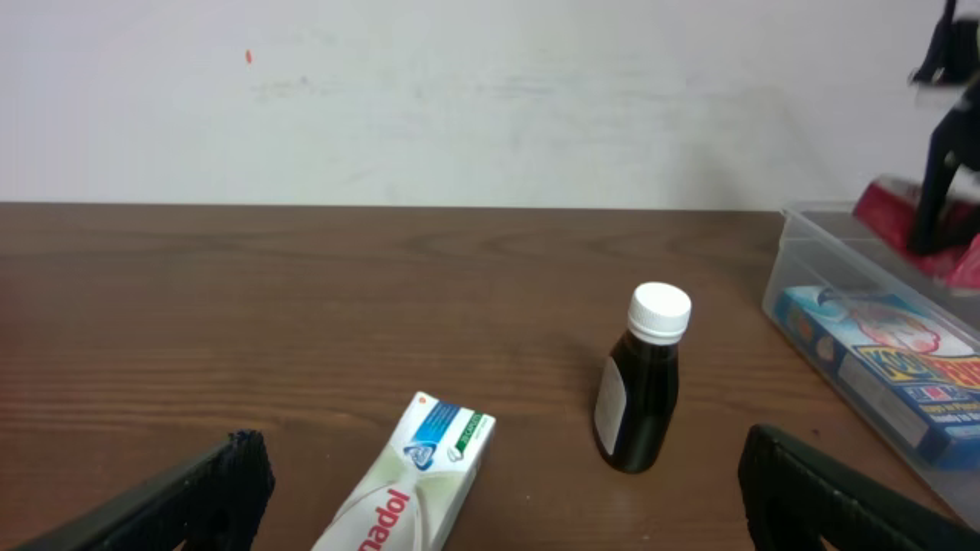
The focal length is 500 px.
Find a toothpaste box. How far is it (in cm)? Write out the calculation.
Pixel: (400, 510)
Endpoints: (374, 464), (454, 518)
Size in the image = sqrt((454 - 374)^2 + (518 - 464)^2) = 97 px
Actual size ≈ 4.9 cm
Distance = focal length * actual size / size in the image = 500 * 4.9 / 97 = 25.3 cm
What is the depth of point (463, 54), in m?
0.53
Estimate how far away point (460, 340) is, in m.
0.40
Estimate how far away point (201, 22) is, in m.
0.50
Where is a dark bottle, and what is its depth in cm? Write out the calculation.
Pixel: (637, 389)
Endpoints: (603, 368), (677, 385)
Size in the image = sqrt((677 - 603)^2 + (385 - 368)^2) = 76 px
Actual size ≈ 4.1 cm
Distance = focal length * actual size / size in the image = 500 * 4.1 / 76 = 27.0 cm
